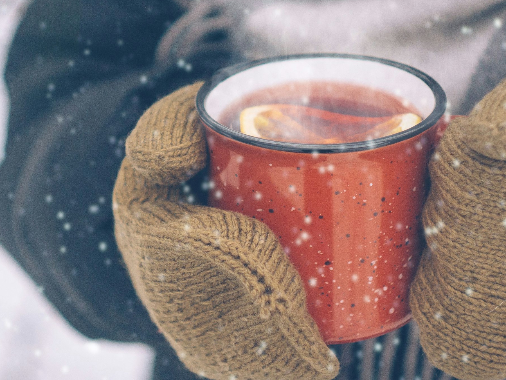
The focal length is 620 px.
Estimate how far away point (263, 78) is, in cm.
23.1
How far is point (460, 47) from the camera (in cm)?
28.4
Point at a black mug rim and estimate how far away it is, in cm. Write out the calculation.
Position in the image: (320, 147)
Endpoints: (197, 106), (445, 108)
Apparent size = √((445 - 197)² + (108 - 106)²) = 248 px
Physical size ≈ 7.8 cm
Depth = focal length · physical size / apparent size = 620 · 7.8 / 248 = 19.5 cm
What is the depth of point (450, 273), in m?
0.212
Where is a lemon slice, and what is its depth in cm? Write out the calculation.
Position in the image: (318, 123)
Endpoints: (238, 121), (419, 121)
Apparent size = 419 - 238 = 181 px
Physical size ≈ 6.6 cm
Depth = focal length · physical size / apparent size = 620 · 6.6 / 181 = 22.6 cm
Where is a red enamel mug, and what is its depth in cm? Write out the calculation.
Position in the image: (331, 182)
Endpoints: (283, 59), (389, 331)
Apparent size = √((389 - 283)² + (331 - 59)²) = 292 px
Physical size ≈ 9.8 cm
Depth = focal length · physical size / apparent size = 620 · 9.8 / 292 = 20.8 cm
